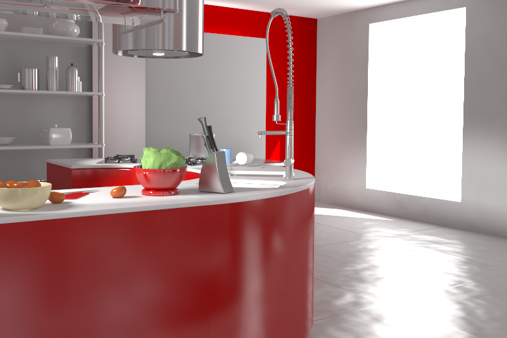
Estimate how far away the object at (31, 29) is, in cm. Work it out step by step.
Edge pixels: (19, 29), (43, 31)
Real size ≈ 22.6 cm
Apparent size = √((43 - 19)² + (31 - 29)²) = 24 px
Focal length ≈ 580 px
Depth = focal length · real size / apparent size = 580 · 22.6 / 24 = 546.2 cm
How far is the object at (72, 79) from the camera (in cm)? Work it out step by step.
Edge pixels: (72, 63), (72, 91)
Real size ≈ 26.8 cm
Apparent size = 91 - 63 = 28 px
Depth = focal length · real size / apparent size = 580 · 26.8 / 28 = 555.1 cm
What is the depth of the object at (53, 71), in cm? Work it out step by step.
Edge pixels: (52, 56), (52, 91)
Real size ≈ 33.4 cm
Apparent size = 91 - 56 = 35 px
Depth = focal length · real size / apparent size = 580 · 33.4 / 35 = 553.5 cm
